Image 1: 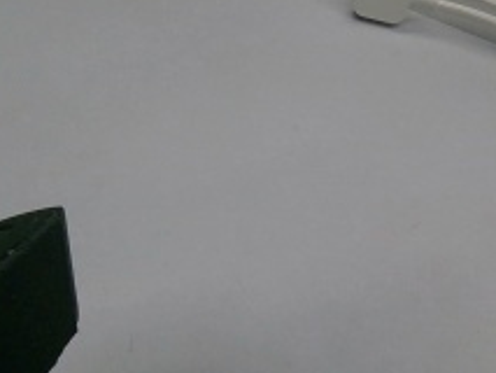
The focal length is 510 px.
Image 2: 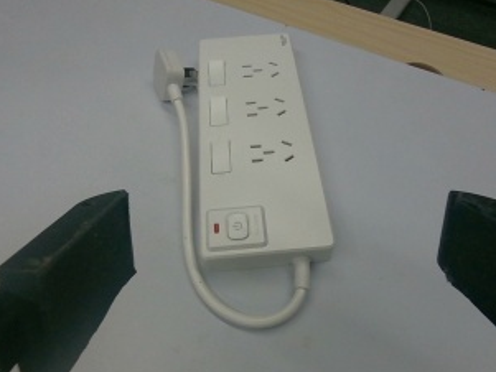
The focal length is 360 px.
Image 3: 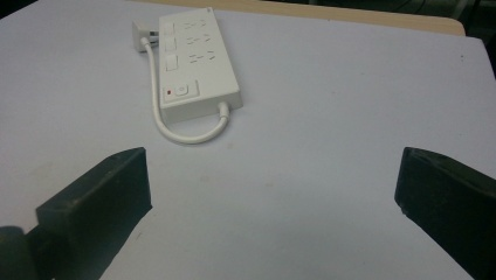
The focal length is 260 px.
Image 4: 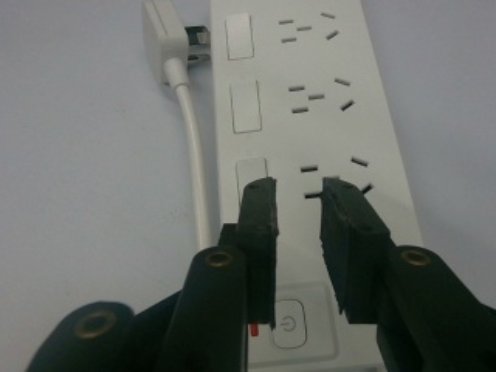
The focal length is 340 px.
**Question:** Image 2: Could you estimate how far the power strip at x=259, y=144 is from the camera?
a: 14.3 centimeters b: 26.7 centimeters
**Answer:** b

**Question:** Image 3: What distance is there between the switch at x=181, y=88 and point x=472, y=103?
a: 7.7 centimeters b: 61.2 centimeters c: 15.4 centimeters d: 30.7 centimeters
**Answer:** d

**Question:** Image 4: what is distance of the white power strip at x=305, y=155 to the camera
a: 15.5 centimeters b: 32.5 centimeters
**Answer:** a

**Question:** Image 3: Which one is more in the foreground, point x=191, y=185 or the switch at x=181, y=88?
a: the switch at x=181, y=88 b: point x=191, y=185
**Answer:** b

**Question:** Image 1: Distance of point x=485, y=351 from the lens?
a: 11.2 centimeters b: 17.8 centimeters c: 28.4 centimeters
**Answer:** b

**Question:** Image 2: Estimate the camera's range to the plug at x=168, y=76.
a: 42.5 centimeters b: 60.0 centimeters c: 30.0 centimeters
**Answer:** c

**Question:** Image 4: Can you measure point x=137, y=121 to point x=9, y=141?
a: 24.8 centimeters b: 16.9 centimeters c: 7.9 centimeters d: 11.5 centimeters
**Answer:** c

